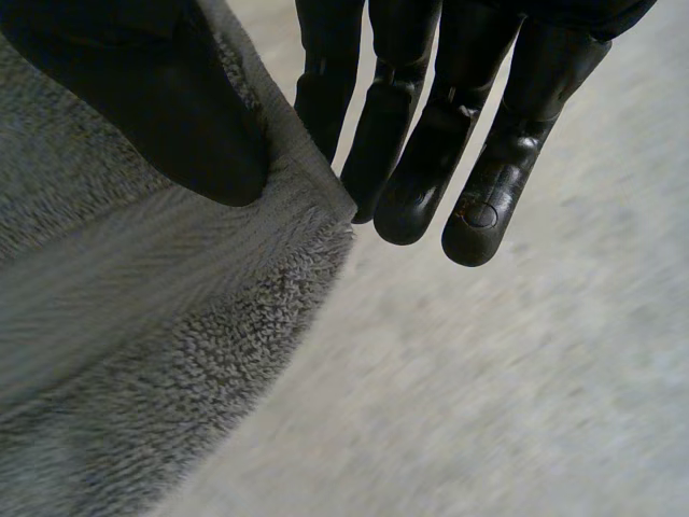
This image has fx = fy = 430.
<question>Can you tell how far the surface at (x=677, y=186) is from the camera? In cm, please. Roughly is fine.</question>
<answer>about 75 cm</answer>
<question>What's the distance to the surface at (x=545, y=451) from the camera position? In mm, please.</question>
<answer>about 646 mm</answer>
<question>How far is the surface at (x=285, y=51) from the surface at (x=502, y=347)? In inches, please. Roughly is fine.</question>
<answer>about 21 in</answer>
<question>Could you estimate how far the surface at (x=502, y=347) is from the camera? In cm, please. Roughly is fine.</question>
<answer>about 65 cm</answer>
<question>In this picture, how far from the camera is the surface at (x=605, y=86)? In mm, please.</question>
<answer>about 738 mm</answer>
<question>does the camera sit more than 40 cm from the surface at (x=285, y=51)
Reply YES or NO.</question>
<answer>YES</answer>
